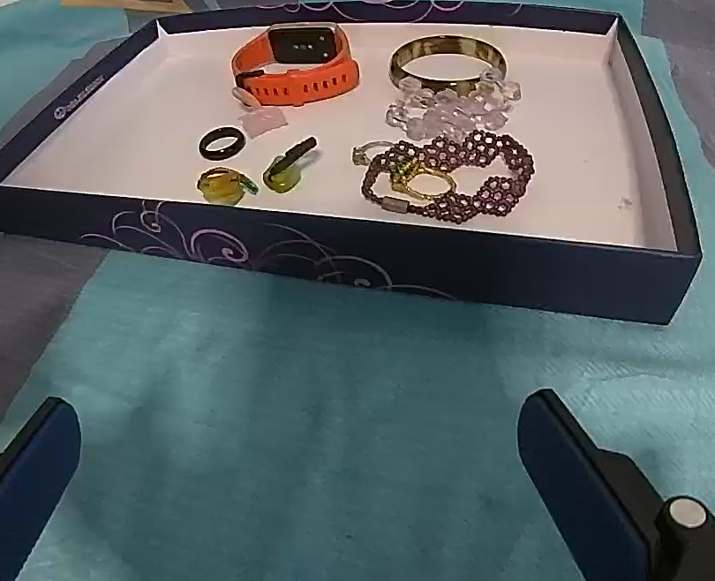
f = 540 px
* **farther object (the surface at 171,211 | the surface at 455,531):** The surface at 171,211.
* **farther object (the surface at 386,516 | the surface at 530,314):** The surface at 530,314.
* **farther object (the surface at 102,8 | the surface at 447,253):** The surface at 102,8.
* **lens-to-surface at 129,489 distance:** 141 mm.
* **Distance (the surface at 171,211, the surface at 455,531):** 135 mm.
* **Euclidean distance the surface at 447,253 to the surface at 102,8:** 428 mm.
